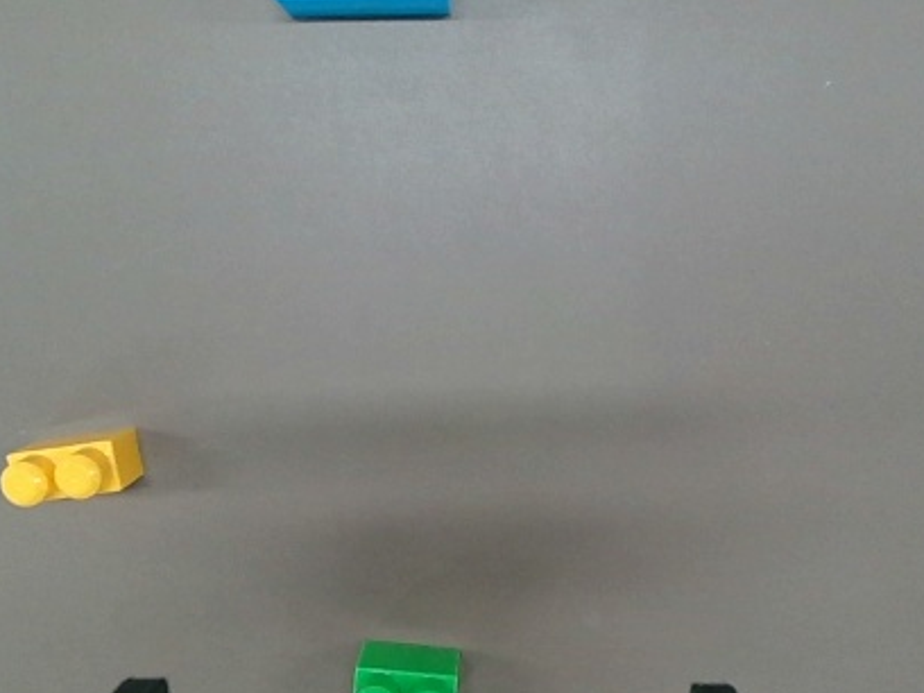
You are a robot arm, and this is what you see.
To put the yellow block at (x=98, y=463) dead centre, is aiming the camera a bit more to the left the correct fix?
yes

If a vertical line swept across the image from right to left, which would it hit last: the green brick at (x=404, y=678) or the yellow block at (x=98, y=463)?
the yellow block

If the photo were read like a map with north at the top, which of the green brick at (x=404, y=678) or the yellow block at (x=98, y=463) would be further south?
the green brick

